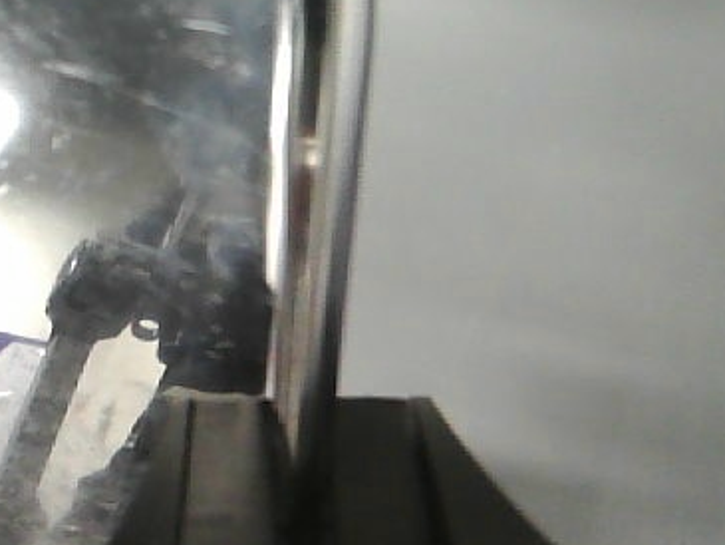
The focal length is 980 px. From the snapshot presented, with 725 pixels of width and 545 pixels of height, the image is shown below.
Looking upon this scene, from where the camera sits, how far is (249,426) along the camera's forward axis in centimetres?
10.6

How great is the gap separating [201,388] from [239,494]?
0.072 meters

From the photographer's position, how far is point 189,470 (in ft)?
0.311

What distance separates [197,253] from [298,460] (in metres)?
0.063

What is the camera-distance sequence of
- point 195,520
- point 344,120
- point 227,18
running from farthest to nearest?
point 344,120
point 227,18
point 195,520

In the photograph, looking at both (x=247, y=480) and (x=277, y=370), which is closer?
(x=247, y=480)

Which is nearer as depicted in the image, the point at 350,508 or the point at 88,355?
the point at 350,508

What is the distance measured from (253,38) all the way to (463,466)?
8.8 centimetres

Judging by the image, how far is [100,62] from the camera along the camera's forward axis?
0.533 ft

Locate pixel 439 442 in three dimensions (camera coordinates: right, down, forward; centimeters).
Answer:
(0.7, 1.6, 9.8)

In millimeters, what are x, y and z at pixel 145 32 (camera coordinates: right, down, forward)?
(-36, -40, 159)

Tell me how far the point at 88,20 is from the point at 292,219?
1.89 inches

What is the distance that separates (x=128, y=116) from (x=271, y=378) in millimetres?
50

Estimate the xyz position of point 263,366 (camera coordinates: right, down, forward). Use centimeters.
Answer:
(-1.6, 1.5, 15.8)

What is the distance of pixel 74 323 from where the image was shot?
0.550 feet

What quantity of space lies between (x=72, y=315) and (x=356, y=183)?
0.220m

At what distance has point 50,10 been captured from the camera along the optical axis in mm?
162

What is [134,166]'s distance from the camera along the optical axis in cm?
16.2

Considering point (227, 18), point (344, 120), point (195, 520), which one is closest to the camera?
point (195, 520)

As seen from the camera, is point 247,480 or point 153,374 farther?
point 153,374

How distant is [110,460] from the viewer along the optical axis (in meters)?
0.173

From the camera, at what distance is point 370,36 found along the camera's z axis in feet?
1.169

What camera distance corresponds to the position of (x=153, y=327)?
162 mm
